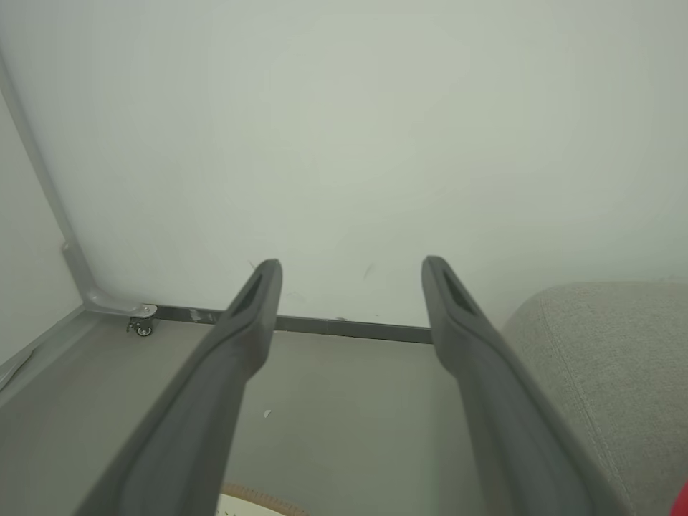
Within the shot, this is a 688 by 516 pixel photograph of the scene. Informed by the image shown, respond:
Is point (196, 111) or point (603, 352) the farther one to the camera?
point (196, 111)

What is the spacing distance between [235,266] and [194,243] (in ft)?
0.34

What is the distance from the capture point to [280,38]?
1.842 ft

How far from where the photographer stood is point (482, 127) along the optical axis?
57.2cm

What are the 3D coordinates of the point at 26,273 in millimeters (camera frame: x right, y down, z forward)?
(-697, 34, 743)

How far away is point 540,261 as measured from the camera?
2.192 feet

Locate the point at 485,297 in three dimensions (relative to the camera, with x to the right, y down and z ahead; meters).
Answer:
(0.285, 0.079, 0.726)

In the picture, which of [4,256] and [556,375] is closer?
[556,375]

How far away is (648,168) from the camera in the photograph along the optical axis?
1.823ft

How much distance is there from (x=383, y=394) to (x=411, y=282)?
0.757ft

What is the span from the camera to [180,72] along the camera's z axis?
0.62 metres

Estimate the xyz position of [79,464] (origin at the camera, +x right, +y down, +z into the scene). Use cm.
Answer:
(-46.6, 36.5, 60.0)

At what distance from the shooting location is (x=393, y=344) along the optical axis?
0.82m

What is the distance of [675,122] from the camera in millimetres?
514

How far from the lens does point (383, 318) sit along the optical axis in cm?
80.4

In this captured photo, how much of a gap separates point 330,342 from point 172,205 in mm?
468

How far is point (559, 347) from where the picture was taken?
1.176 ft

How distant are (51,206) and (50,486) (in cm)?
58.4

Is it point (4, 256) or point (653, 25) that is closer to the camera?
point (653, 25)

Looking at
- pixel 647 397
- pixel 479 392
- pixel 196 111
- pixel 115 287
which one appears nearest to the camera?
pixel 479 392

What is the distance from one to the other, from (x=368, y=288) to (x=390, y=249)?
0.355ft

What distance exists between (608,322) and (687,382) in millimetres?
85

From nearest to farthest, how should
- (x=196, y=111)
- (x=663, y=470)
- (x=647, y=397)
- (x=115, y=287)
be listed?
(x=663, y=470) → (x=647, y=397) → (x=196, y=111) → (x=115, y=287)
